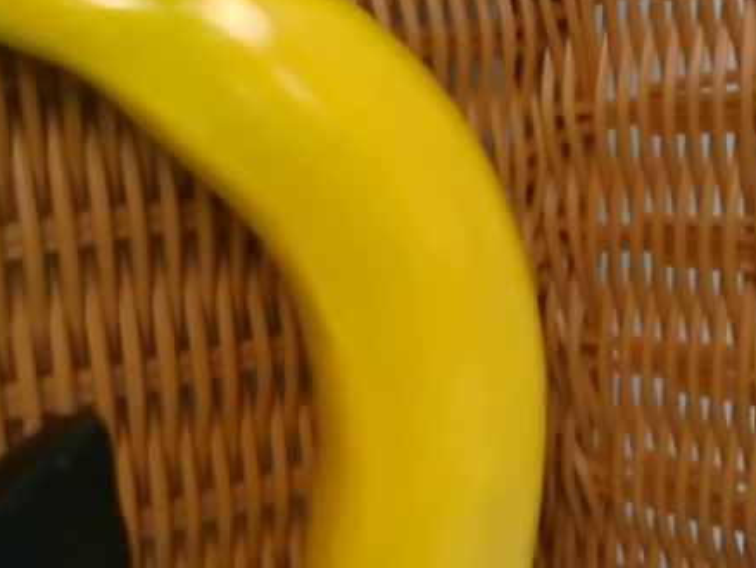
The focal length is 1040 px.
Which way, and how far, should the hand shift sideways to be centered on the banana @ 385,263? In cm, please. -> That's 2.1 centimeters to the left.
What is the vertical displacement of the banana @ 385,263 from the gripper axis in the gripper's own frame? In cm, please. -> About 0.6 centimeters up.
Robot, how far forward along the gripper's axis is the banana @ 385,263 from your fingertips? In cm, please. -> The banana @ 385,263: 3.1 centimeters.
